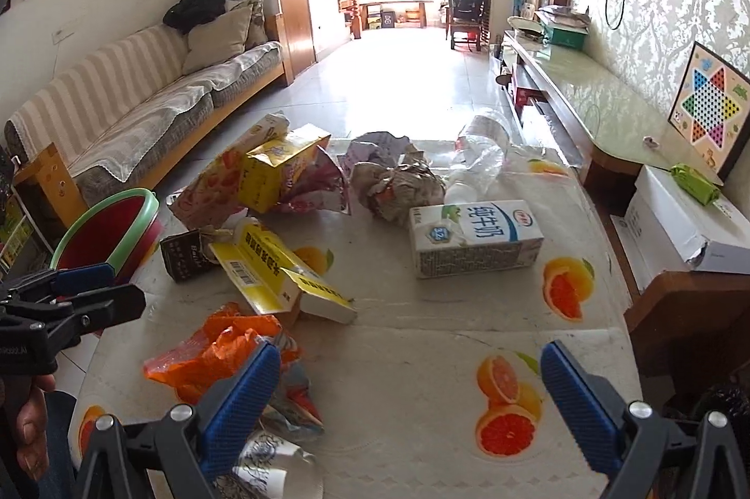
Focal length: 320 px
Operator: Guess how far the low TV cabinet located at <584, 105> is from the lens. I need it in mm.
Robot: Approximately 679 mm.
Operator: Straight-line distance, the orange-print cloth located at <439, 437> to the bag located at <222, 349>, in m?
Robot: Approximately 0.152 m.
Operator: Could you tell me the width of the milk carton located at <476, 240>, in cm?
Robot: Approximately 6.2 cm.
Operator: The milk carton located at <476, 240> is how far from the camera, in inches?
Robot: Approximately 9.9 in.
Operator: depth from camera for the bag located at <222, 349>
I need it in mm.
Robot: Approximately 171 mm.
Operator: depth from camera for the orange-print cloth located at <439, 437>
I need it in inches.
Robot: Approximately 7.2 in.
